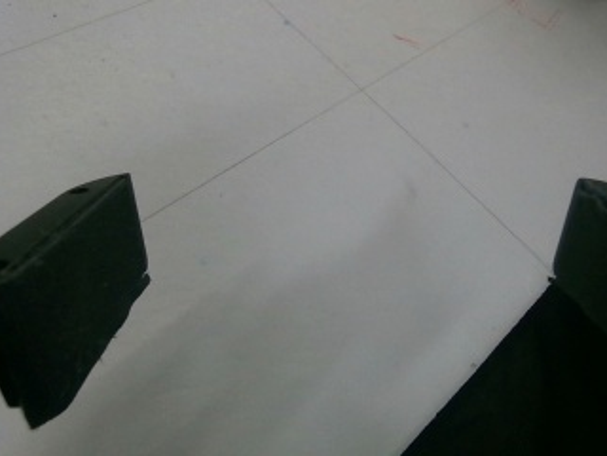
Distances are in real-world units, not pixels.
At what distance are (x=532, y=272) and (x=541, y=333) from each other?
0.022 meters

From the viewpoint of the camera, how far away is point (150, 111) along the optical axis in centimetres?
15.7

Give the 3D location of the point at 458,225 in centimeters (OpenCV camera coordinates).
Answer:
(5.7, -0.1, 14.8)

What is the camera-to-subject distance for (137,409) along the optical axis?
0.112m

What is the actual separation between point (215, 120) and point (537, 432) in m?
0.151

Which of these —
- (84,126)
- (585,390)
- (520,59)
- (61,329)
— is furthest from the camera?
(520,59)

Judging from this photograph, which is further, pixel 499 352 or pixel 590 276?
pixel 499 352

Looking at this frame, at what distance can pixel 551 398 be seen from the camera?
124 millimetres

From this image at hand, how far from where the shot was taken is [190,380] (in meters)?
0.116

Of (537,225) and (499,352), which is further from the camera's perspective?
(537,225)

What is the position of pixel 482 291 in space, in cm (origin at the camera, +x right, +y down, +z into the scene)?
(6.1, 2.2, 13.8)

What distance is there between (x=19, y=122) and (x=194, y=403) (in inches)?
4.55

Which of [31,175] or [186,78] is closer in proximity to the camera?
[31,175]

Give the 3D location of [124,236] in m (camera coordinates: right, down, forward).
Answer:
(-0.034, 0.002, 0.079)

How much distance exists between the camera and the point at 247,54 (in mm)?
175

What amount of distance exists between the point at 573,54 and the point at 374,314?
177 mm

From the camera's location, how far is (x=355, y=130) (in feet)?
0.535

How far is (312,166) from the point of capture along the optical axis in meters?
0.153

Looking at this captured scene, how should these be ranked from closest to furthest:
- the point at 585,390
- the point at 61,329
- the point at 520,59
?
1. the point at 61,329
2. the point at 585,390
3. the point at 520,59

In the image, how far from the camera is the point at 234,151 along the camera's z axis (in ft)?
0.501

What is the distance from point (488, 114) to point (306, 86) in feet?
0.263

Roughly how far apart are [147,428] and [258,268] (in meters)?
0.053

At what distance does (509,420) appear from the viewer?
0.394 ft
